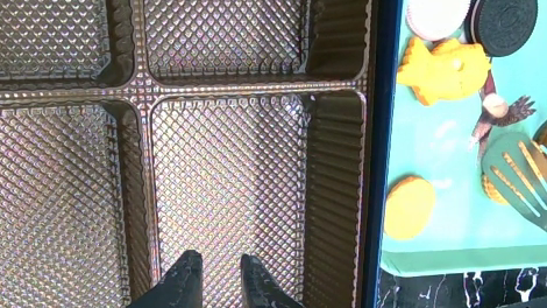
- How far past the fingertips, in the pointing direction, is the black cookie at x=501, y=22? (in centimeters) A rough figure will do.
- 18 cm.
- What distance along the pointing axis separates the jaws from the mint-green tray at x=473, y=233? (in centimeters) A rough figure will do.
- 12 cm.
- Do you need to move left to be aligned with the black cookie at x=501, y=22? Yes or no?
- No.
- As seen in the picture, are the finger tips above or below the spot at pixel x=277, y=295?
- Above.
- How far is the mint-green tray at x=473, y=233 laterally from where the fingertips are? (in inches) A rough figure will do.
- Right 7 in.
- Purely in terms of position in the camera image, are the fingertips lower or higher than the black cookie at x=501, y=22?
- Lower.
